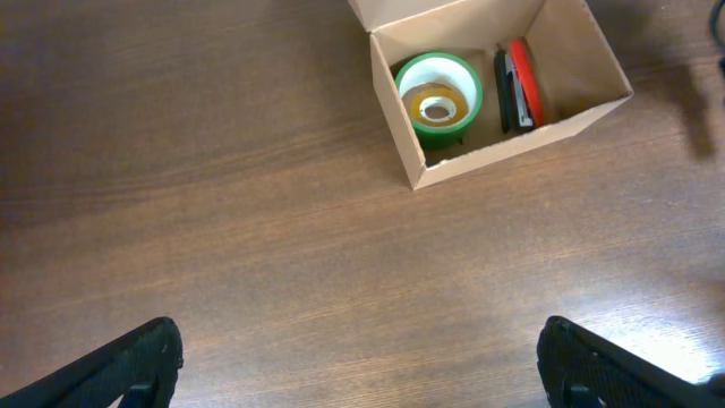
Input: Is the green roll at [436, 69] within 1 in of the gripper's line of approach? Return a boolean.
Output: False
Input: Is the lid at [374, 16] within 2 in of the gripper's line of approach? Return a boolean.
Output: False
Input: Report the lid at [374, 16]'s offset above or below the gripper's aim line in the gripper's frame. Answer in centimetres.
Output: 8 cm up.
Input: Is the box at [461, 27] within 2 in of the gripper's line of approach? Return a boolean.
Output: False
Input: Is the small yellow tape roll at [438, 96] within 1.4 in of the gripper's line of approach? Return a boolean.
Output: False
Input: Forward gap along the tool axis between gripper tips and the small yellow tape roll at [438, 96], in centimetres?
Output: 35 cm.
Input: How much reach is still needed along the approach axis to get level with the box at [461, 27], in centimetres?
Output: 35 cm.
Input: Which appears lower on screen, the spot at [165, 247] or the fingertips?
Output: The fingertips.
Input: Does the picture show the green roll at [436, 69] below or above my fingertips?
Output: Above.
